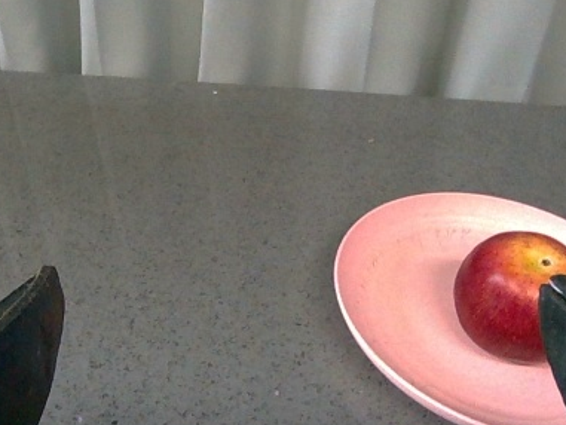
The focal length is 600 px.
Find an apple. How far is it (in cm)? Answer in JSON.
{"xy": [501, 274], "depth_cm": 36.0}
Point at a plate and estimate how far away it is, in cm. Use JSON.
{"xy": [398, 259], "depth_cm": 46.2}
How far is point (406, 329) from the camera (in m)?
0.402
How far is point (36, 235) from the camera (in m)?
0.491
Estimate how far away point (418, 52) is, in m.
0.700
